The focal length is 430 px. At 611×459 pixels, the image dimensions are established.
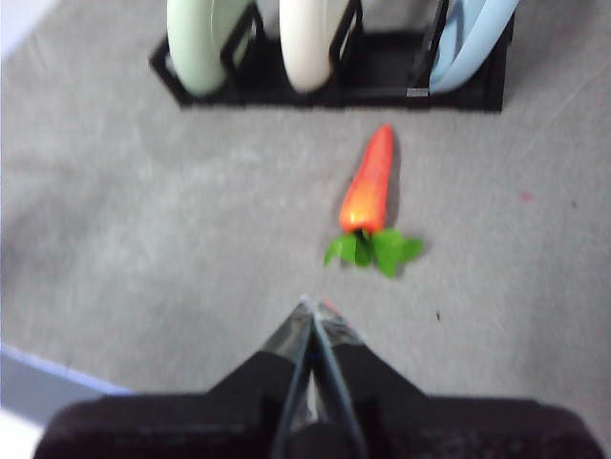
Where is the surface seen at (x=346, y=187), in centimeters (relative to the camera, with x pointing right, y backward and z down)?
(3.3, -43.2, -4.1)

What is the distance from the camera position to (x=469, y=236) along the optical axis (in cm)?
37.0

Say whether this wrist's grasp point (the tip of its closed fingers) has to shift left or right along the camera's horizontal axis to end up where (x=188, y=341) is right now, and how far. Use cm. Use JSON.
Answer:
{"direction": "left", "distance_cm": 11.3}

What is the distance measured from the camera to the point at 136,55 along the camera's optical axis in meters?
0.67

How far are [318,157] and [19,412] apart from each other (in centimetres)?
37.9

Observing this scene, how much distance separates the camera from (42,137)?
627 millimetres

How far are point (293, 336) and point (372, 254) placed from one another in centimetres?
27.3

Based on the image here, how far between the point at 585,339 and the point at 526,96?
24.2 cm

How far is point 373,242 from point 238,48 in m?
0.33

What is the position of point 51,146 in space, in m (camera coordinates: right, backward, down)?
(-0.368, -0.608, -0.114)

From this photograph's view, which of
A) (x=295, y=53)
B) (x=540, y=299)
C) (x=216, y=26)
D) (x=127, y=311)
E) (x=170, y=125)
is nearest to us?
(x=540, y=299)

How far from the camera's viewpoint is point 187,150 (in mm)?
526

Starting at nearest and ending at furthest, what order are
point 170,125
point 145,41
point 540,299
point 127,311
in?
point 540,299 → point 127,311 → point 170,125 → point 145,41

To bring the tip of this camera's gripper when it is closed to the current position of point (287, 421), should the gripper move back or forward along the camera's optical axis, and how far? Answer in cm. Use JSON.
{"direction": "back", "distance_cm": 5.0}

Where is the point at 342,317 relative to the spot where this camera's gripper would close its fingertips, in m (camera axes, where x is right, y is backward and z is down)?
(0.025, -0.231, 0.050)

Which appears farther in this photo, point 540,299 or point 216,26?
point 216,26

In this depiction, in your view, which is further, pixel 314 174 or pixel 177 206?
pixel 177 206

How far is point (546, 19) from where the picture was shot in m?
0.47

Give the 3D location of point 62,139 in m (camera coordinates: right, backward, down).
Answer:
(-0.353, -0.610, -0.125)

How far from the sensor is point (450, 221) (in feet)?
1.25

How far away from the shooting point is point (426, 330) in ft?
1.12

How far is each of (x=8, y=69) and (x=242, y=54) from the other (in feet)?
1.74

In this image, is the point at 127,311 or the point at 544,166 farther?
the point at 127,311

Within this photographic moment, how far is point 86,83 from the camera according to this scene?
67.2 cm

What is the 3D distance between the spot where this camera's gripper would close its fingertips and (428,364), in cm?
22.6

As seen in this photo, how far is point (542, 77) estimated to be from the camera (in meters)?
0.43

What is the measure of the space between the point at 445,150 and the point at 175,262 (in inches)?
11.55
